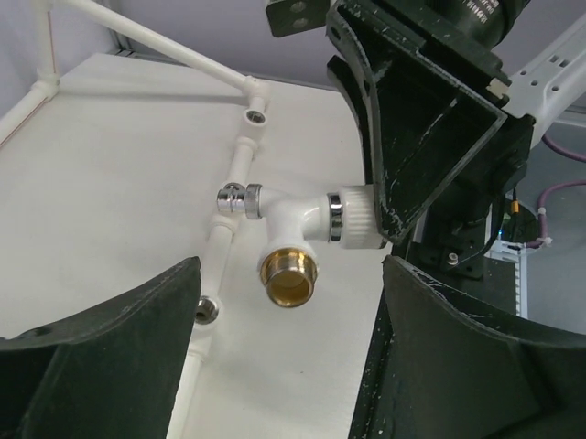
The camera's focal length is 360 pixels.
**Question:** Which is closer: the spot at column 163, row 50, the spot at column 133, row 278?
Options: the spot at column 163, row 50 | the spot at column 133, row 278
**Answer:** the spot at column 133, row 278

**Question:** Between the spot at column 447, row 387 and the spot at column 428, row 231, which is at greater depth?
Options: the spot at column 428, row 231 | the spot at column 447, row 387
**Answer:** the spot at column 428, row 231

**Question:** Tell me the distance between the spot at column 53, row 286 and the spot at column 133, row 278.
Options: 0.190 m | 0.090 m
**Answer:** 0.090 m

**Question:** What depth does the camera see the spot at column 383, row 234 at?
Options: 0.473 m | 0.187 m | 0.298 m
**Answer:** 0.187 m

